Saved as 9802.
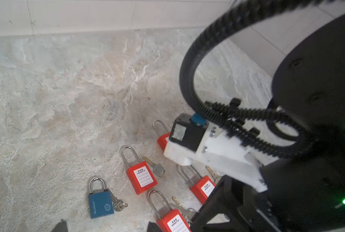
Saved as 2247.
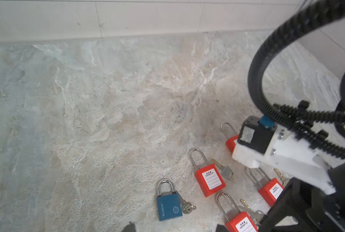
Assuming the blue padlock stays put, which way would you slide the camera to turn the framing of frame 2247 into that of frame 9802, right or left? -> right
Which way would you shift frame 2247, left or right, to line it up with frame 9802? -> left
